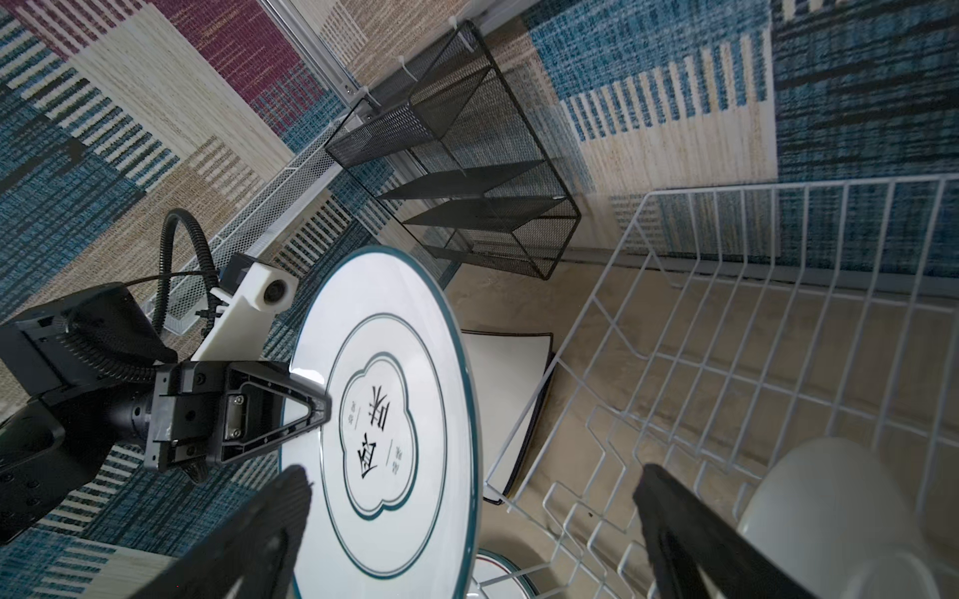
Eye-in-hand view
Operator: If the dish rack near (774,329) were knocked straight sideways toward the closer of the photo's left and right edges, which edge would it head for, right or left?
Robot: right
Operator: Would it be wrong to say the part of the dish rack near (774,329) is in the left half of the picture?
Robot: yes
